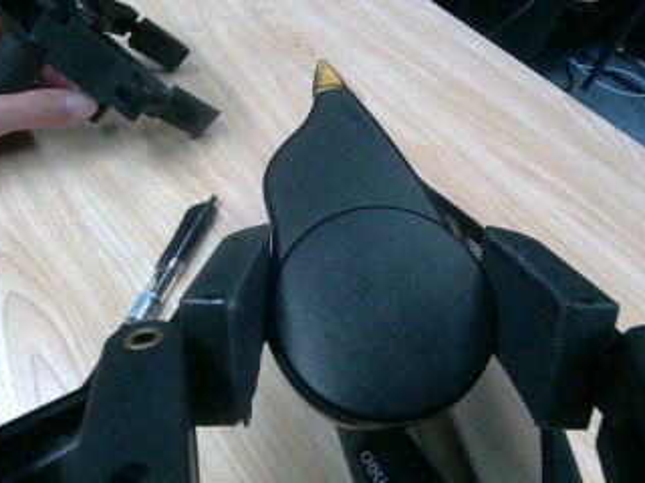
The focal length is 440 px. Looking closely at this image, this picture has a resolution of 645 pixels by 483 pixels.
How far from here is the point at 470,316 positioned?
0.289 ft

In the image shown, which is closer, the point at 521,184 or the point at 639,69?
the point at 521,184

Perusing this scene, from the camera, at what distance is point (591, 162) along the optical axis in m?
0.359

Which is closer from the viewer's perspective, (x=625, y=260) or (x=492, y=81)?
(x=625, y=260)

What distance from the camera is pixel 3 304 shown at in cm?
22.2

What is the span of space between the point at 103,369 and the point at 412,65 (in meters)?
0.410

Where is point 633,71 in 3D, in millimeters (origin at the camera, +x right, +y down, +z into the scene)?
(1248, -682, 1712)

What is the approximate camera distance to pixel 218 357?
7.2 centimetres

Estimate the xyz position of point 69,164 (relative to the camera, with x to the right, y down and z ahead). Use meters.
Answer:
(-0.162, -0.050, 0.283)

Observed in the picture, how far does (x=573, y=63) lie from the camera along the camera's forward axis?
162.1 cm

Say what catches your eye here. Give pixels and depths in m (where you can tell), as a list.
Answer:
- pen (172,264): 0.239 m
- black tape dispenser (359,202)

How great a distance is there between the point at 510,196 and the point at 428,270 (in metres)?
0.262

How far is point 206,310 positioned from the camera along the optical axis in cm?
7.0

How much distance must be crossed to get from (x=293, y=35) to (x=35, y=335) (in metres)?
0.331

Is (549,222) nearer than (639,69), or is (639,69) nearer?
(549,222)

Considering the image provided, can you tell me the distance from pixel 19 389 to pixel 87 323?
3.9 centimetres

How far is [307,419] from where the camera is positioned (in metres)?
0.207

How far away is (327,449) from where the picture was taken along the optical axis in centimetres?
20.1
